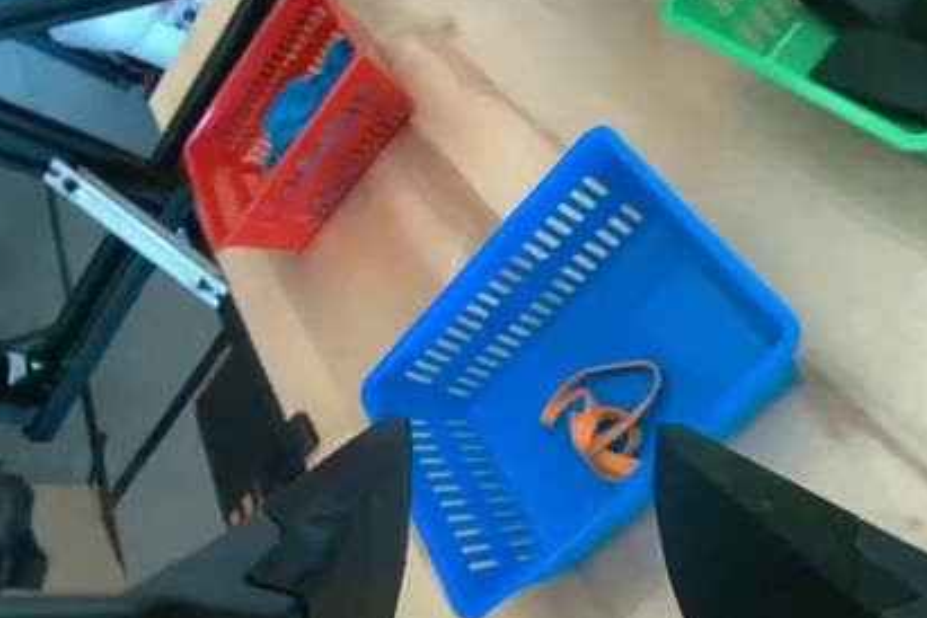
Prompt: I'm teleoperating. How do I nudge the gripper in its own frame to get to the green basket at pixel (734, 5)? Measure in m.
Response: 0.087m right / 0.071m up / 0.198m forward.

Prompt: Lateral offset direction of the red basket at pixel (265, 206) relative to the TCP: left or right?
Response: Left.

Prompt: find the forward offset of the red basket at pixel (265, 206) from the fingertips along the tool axis
Measure in m.
Response: 0.326m.

